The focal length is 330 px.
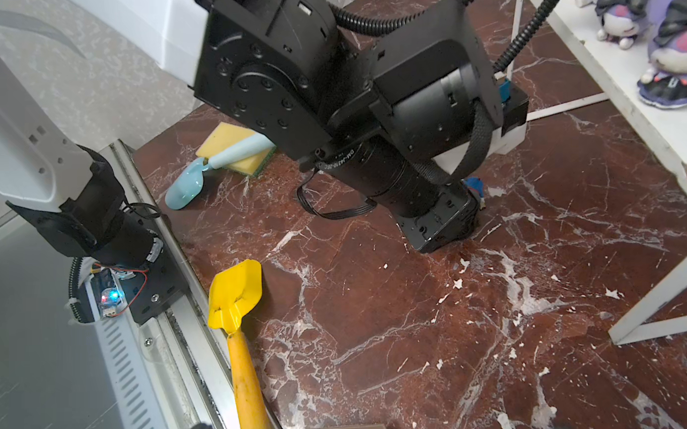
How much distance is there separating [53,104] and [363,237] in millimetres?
591

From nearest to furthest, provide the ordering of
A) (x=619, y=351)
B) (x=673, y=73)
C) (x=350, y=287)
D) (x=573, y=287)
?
(x=673, y=73) < (x=619, y=351) < (x=573, y=287) < (x=350, y=287)

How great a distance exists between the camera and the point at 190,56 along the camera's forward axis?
186 mm

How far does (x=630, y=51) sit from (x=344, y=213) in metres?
0.306

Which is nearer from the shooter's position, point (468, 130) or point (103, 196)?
point (468, 130)

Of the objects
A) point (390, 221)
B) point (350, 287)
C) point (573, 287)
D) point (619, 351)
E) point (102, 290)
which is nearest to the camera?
point (619, 351)

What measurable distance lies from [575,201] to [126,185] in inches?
26.70

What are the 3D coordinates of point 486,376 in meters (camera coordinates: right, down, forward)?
(0.131, 0.139, 0.281)

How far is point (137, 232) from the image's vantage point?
1.502 ft

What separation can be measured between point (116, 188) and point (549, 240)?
1.605 feet

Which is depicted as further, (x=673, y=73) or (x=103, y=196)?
(x=103, y=196)

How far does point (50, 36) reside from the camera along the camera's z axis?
1.963 ft

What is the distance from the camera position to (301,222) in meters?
0.453

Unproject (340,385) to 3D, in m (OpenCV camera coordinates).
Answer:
(-0.003, 0.158, 0.317)

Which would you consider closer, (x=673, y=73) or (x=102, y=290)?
(x=673, y=73)

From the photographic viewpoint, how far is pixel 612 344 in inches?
10.43

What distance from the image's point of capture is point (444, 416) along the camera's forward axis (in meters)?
0.274

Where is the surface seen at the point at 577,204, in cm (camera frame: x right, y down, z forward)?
(26.1, -1.0, 35.0)

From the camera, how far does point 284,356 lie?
35.2 centimetres

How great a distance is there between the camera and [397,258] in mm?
380

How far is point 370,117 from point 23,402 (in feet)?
1.679

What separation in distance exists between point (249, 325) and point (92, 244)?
19.0 centimetres

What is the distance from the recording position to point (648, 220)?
317 mm
